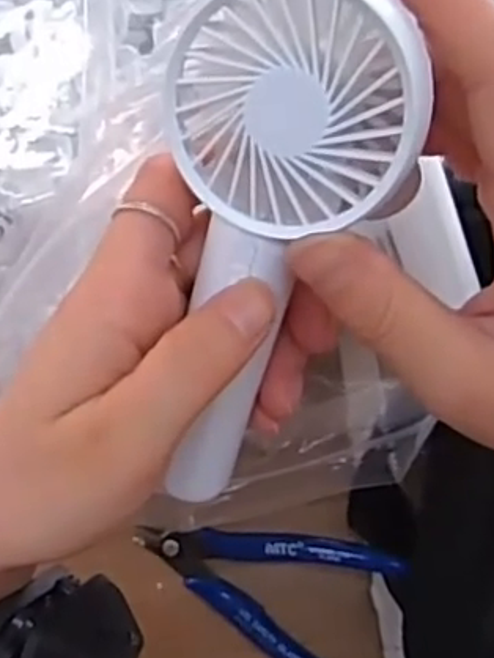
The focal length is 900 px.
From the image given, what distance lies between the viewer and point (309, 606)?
1.342 ft

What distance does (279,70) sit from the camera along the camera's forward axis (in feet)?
0.659

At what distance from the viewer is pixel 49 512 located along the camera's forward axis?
0.216 metres

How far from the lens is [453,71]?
0.203 meters

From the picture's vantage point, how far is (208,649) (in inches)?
15.86

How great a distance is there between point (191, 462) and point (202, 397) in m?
0.048

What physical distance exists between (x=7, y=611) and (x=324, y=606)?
18.2cm

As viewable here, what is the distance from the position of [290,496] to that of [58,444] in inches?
7.96

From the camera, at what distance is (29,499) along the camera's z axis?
0.216 meters

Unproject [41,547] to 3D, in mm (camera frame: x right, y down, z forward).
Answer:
(-51, 55, 218)

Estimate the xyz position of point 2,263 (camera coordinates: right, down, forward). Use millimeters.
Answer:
(-83, -22, 306)

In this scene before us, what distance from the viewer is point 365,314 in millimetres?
215

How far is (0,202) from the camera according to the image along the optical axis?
0.305 metres

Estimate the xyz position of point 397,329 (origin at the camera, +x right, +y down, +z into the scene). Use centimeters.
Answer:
(3.5, 0.1, 21.6)

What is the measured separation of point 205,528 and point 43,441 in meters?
0.198

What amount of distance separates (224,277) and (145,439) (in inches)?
1.78

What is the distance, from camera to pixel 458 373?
0.719 ft
